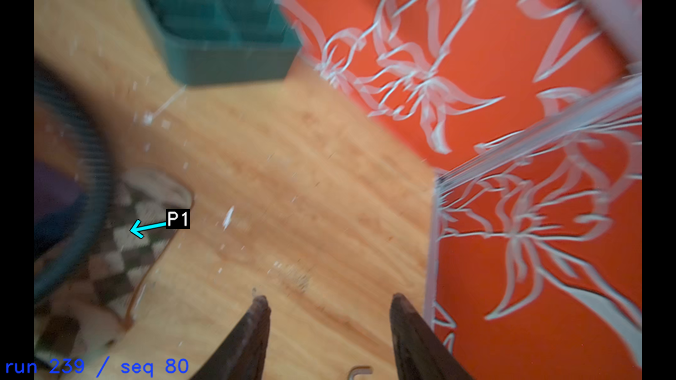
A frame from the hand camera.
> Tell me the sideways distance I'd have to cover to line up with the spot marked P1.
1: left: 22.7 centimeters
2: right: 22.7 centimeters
1
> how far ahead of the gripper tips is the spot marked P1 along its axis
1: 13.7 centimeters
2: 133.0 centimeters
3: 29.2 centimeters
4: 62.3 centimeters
1
